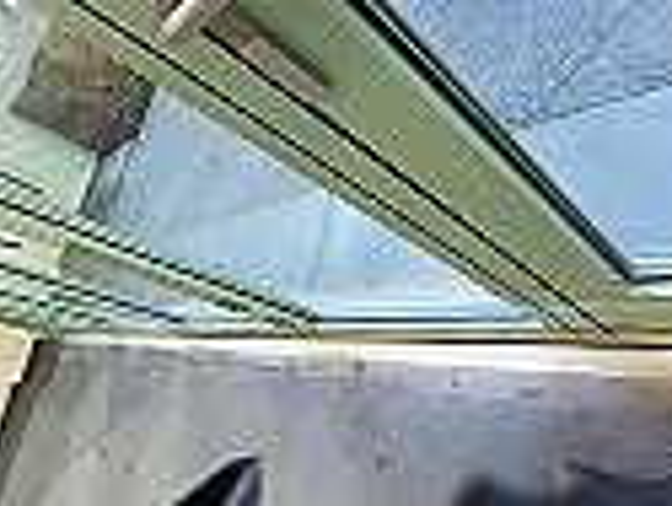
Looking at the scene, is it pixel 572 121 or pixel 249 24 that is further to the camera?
pixel 572 121

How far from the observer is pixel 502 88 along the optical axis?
1.39 meters

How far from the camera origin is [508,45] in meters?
1.39

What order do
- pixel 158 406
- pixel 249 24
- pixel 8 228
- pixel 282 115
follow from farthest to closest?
pixel 158 406
pixel 8 228
pixel 282 115
pixel 249 24

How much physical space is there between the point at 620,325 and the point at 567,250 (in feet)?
1.21

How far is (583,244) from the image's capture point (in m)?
0.69

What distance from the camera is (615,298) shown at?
0.83 meters

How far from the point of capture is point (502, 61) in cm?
139.1

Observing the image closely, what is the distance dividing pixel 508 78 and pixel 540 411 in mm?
909

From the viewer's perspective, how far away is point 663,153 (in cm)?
108.5

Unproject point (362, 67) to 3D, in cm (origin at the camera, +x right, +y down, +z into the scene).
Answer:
(2.4, -16.2, 42.3)

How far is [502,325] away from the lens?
45.33 inches

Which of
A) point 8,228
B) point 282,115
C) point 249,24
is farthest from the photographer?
point 8,228

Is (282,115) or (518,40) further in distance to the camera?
(518,40)

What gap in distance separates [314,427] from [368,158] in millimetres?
1217

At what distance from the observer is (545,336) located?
3.568 ft

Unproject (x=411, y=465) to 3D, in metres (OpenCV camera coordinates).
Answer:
(0.197, 0.556, 1.267)

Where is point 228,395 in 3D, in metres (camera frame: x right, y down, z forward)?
(-0.434, 0.577, 1.970)

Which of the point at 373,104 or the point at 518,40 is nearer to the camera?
the point at 373,104

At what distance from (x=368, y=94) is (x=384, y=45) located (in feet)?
0.17

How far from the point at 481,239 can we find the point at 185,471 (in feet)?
5.91

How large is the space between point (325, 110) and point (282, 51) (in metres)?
0.09

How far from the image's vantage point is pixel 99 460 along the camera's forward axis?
8.705 feet
